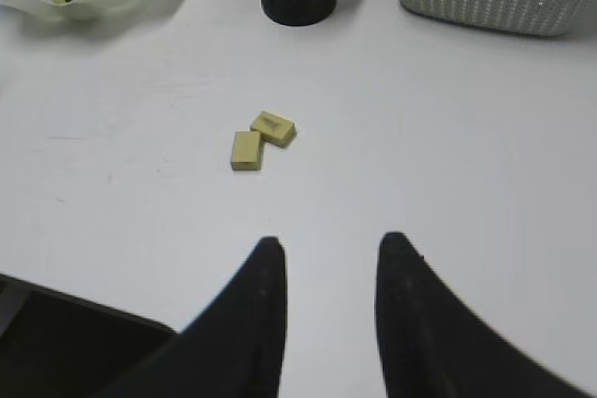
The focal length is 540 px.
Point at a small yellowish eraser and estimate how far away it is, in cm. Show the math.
Pixel: (278, 131)
Opposite edges: (255, 119), (292, 138)
Span in pixels = √((292 - 255)² + (138 - 119)²) = 42 px
Real span ≈ 3.3 cm
Depth = focal length · real span / span in pixels = 540 · 3.3 / 42 = 42.4 cm
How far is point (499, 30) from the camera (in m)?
0.488
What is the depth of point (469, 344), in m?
0.077
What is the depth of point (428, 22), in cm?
50.0
